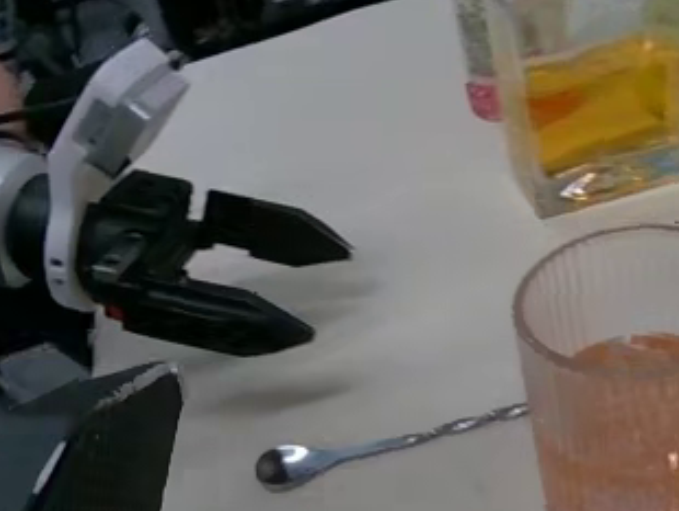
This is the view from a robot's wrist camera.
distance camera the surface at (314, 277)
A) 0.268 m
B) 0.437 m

B

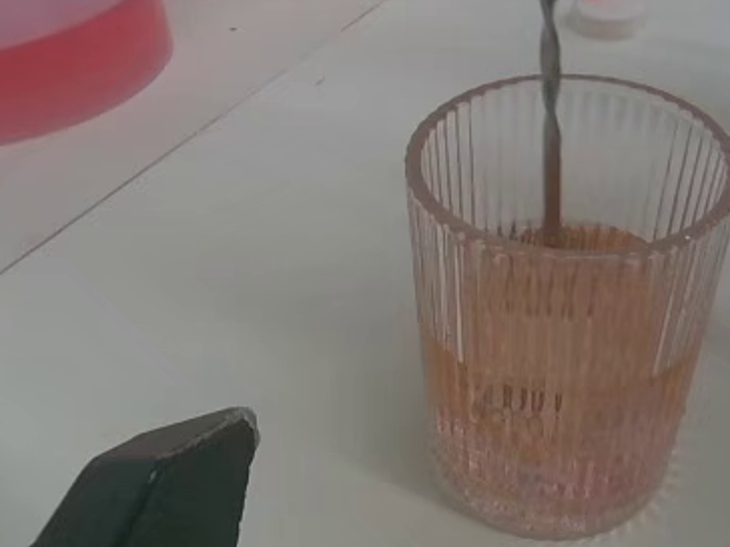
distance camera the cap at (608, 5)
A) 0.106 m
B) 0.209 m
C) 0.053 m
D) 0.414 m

D

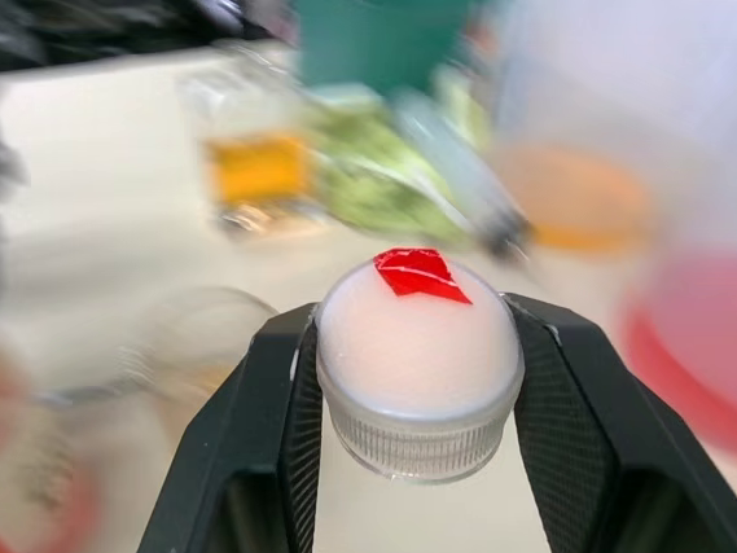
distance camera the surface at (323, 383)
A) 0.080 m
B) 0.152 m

A

